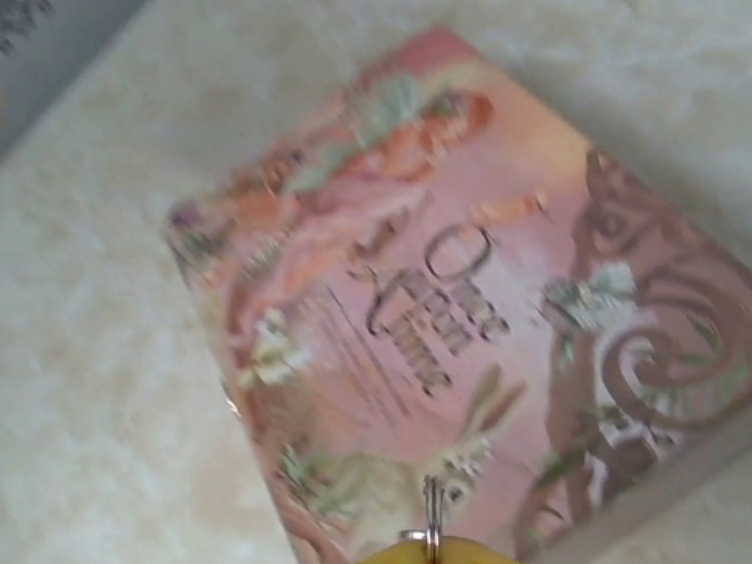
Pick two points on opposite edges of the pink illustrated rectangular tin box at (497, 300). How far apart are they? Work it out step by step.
True size ≈ 17.7 cm
Opposite edges: (261, 472), (650, 190)
Apparent size = √((650 - 261)² + (472 - 190)²) = 480 px
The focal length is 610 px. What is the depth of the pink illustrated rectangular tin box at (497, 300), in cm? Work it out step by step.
Depth = focal length × true size / apparent size = 610 × 17.7 / 480 = 22.5 cm
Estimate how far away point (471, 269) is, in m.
0.236
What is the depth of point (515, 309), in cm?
22.1
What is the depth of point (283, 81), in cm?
48.9
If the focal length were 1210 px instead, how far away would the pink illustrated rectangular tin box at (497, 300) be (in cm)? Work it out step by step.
Depth = focal length × true size / apparent size = 1210 × 17.7 / 480 = 44.6 cm
